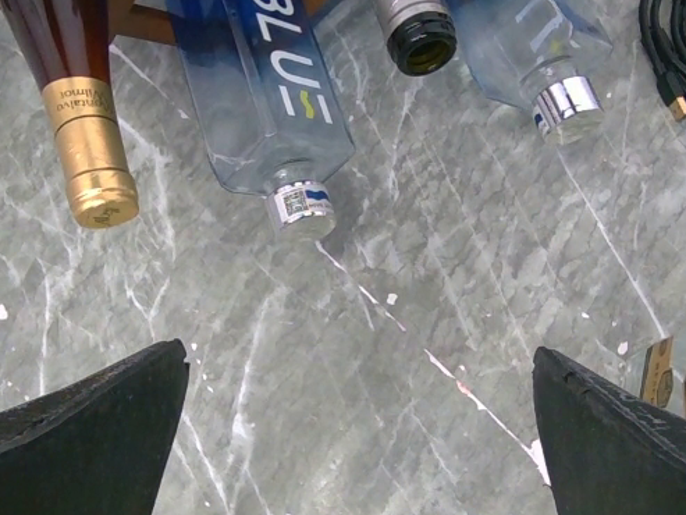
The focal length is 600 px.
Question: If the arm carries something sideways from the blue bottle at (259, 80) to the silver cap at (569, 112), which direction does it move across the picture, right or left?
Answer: right

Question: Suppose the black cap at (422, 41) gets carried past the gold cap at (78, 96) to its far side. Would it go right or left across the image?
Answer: left

